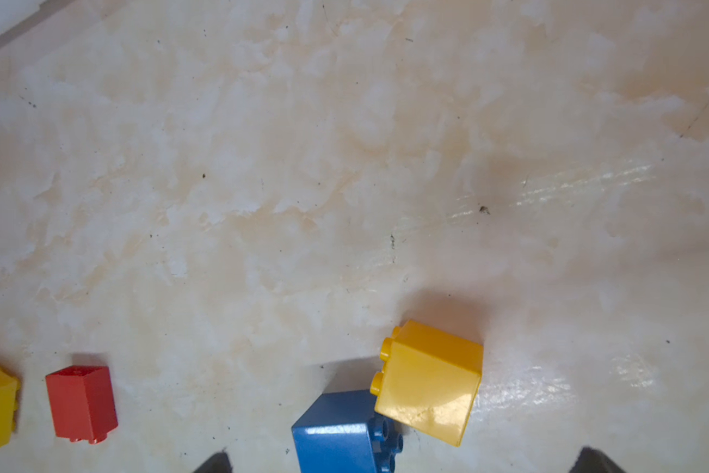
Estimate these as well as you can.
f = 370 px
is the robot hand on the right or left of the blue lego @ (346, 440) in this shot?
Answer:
right
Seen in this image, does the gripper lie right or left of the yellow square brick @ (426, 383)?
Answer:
left
